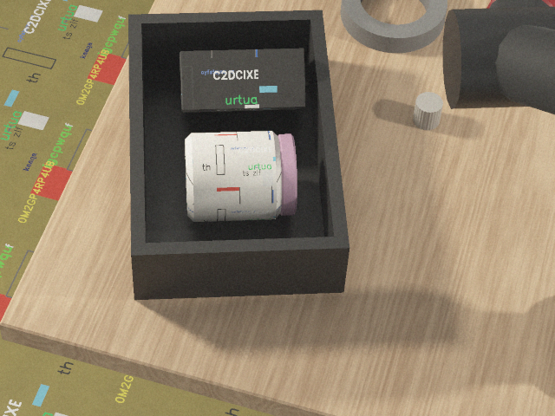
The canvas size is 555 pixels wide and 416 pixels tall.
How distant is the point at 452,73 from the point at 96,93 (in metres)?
1.536

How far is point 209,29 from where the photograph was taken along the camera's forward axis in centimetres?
155.7

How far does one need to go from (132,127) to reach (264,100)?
135 millimetres

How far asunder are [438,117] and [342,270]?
0.235 metres

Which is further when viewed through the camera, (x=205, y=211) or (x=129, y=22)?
(x=129, y=22)

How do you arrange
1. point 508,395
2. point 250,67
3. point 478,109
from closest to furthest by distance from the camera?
point 508,395 → point 250,67 → point 478,109

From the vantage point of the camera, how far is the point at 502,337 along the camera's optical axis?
1424 millimetres

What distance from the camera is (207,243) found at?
1385 mm

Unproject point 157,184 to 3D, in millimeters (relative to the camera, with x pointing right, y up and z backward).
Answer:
(-120, 24, -1513)

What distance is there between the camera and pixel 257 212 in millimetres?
1446

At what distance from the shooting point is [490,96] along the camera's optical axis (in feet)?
4.367

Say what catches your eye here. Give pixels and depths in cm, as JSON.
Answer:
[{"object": "jar", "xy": [240, 176], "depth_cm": 142.5}, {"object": "box", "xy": [242, 80], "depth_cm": 149.4}]

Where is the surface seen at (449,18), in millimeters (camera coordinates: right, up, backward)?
(155, 170, -1359)

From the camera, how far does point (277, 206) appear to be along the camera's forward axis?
1.443m

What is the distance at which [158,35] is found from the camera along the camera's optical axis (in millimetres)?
1560

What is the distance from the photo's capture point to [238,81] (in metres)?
1.494

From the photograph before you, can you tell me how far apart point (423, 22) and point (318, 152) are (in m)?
0.217

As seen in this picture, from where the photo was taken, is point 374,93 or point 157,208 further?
point 374,93
